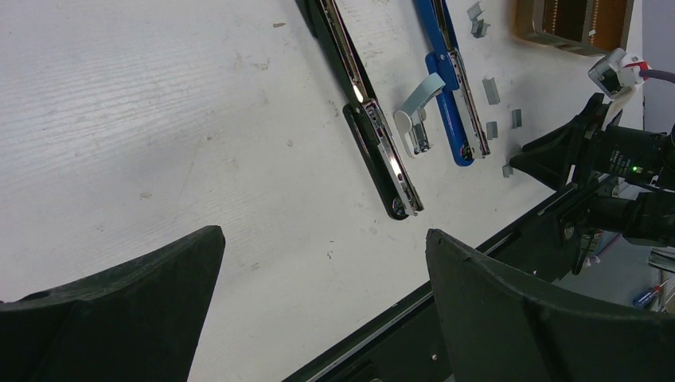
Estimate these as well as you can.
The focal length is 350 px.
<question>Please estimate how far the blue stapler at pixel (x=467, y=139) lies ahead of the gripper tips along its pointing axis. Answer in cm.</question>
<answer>25.2 cm</answer>
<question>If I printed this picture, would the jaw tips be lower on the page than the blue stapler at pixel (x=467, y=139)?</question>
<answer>Yes</answer>
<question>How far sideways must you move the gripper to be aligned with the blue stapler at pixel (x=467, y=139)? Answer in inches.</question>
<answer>Right by 6.7 in</answer>
